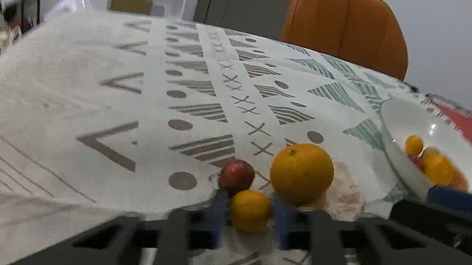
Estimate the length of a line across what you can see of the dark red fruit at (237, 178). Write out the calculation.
Actual size: about 2.1 cm
Opposite edges: (220, 170), (251, 185)
Size in the image = sqrt((251 - 220)^2 + (185 - 170)^2) = 34 px
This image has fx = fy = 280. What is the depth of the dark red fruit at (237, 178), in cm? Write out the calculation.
Depth = focal length * actual size / size in the image = 280 * 2.1 / 34 = 17.3 cm
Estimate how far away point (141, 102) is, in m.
0.216
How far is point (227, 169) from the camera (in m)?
0.170
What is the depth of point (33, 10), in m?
1.172
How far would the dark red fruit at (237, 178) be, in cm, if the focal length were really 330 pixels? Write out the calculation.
Depth = focal length * actual size / size in the image = 330 * 2.1 / 34 = 20.4 cm
